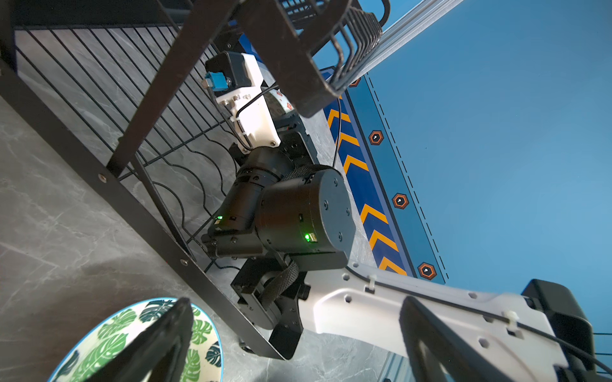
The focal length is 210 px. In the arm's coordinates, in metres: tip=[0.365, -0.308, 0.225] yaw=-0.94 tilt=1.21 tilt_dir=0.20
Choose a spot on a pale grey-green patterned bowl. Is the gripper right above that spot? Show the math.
Pale grey-green patterned bowl: at (111, 336)
Where the gripper would land: (147, 320)
Error right in the picture ≈ -0.030 m
Error up in the picture ≈ -0.011 m
Picture right, in the arm's axes = (cos(yaw), sin(yaw)) = (cos(-0.94), sin(-0.94)) = (0.590, -0.808)
Picture up, in the arm's axes = (-sin(yaw), cos(yaw)) = (0.808, 0.590)
Move = error right × picture right + error up × picture up = -0.030 × (0.590, -0.808) + (-0.011) × (0.808, 0.590) = (-0.027, 0.018) m
Goal = tip + move = (0.365, -0.308) + (-0.027, 0.018) = (0.338, -0.290) m
Length of the move = √((-0.027)² + 0.018²) = 0.032 m
Lined up (within 0.02 m)? 0.032 ≥ 0.02, so no
